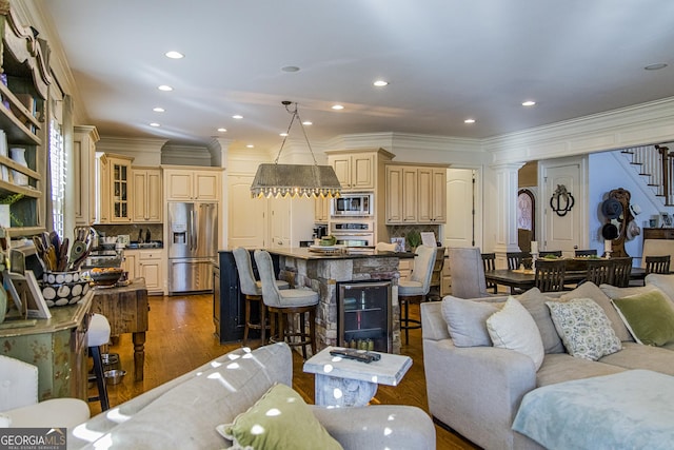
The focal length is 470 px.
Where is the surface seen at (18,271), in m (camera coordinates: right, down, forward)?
(-1.38, 0.20, 2.01)

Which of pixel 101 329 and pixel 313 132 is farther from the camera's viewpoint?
pixel 313 132

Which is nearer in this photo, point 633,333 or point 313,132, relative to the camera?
point 633,333

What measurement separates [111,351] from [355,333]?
8.04 ft

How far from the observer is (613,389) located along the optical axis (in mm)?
2160

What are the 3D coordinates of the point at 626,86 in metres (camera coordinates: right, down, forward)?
(3.04, -1.45, 4.89)

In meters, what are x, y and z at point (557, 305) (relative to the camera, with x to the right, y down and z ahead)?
(1.43, 0.52, 3.01)

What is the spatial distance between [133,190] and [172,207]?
704 mm

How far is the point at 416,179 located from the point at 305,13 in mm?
4705

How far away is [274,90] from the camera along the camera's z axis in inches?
197

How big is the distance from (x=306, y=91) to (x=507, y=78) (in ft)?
6.71

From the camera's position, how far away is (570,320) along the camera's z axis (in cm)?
294

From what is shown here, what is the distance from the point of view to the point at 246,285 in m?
4.45

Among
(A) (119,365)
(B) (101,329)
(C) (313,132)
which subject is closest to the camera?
(B) (101,329)

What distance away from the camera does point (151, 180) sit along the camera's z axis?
819cm

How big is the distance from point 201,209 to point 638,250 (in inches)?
312

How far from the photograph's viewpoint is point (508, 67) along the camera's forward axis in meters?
4.27

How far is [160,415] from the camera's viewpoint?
1.08m

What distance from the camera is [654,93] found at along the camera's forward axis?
5.13 meters

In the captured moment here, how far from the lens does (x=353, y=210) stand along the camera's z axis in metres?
7.25

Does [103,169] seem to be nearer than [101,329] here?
No

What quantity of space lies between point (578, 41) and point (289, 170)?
295cm

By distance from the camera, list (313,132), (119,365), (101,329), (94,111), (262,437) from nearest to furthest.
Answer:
(262,437) → (101,329) → (119,365) → (94,111) → (313,132)
